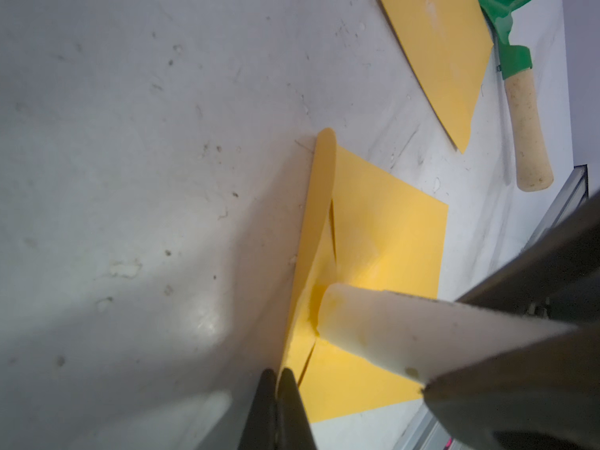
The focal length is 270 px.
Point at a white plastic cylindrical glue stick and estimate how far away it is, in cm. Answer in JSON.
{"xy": [418, 336], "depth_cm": 7.7}
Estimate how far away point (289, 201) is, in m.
0.103
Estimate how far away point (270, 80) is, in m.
0.097
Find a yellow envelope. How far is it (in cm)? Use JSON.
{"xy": [373, 226], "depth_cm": 13.0}
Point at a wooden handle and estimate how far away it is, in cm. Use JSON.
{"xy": [531, 159], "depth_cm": 21.4}
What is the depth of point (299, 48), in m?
0.104
